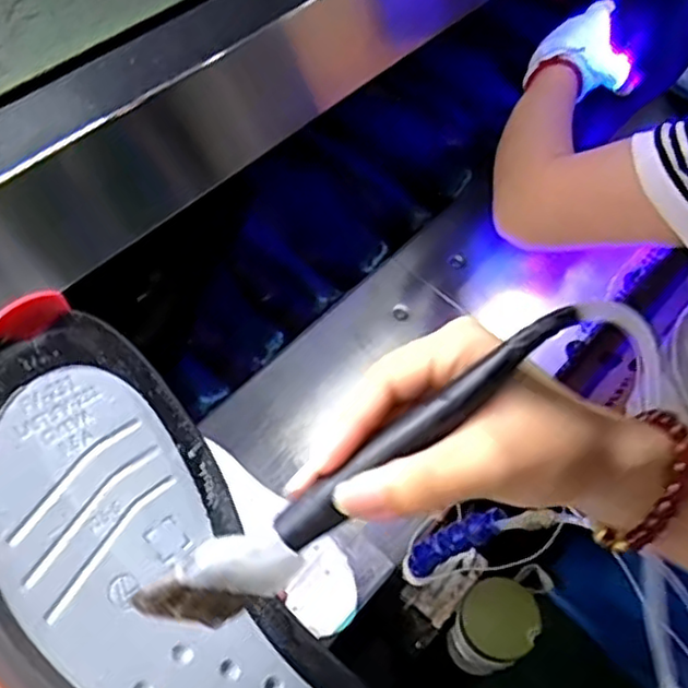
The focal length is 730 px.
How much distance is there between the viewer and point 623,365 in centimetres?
97.9

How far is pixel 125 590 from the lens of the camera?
0.995ft

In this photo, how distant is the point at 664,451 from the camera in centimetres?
28.0

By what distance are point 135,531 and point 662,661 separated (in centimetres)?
26.2

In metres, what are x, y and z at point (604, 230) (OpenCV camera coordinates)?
(0.223, -0.097, 0.627)

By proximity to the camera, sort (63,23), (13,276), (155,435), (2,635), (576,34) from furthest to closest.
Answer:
(13,276)
(576,34)
(63,23)
(155,435)
(2,635)

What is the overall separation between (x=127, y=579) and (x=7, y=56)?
0.279 m

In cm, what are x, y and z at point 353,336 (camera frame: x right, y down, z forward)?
(1.0, -0.8, 81.5)

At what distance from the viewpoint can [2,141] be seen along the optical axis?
0.345m

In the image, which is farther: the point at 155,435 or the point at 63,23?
the point at 63,23

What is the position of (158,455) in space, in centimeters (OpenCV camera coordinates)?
(-8.4, 5.1, 33.3)

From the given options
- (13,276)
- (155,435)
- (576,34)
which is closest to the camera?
(155,435)

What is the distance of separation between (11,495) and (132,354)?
3.05 inches

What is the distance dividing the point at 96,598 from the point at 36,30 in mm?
303

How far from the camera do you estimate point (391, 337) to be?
2.676 feet

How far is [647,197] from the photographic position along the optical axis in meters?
0.591

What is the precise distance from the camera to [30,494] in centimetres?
29.5

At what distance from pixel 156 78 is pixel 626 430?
11.41 inches

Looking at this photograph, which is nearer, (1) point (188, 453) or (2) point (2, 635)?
(2) point (2, 635)

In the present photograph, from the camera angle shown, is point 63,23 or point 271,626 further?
point 63,23

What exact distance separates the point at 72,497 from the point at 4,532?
0.029 m

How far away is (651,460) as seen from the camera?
27.6 centimetres

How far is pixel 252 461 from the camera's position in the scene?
2.436 feet
